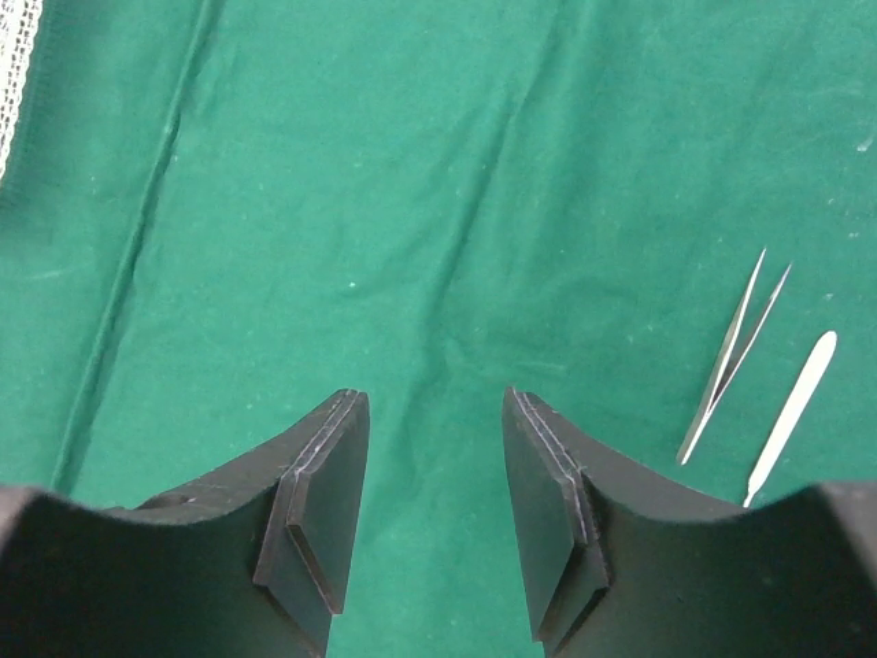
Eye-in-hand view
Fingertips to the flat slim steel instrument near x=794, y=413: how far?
about 10.5 inches
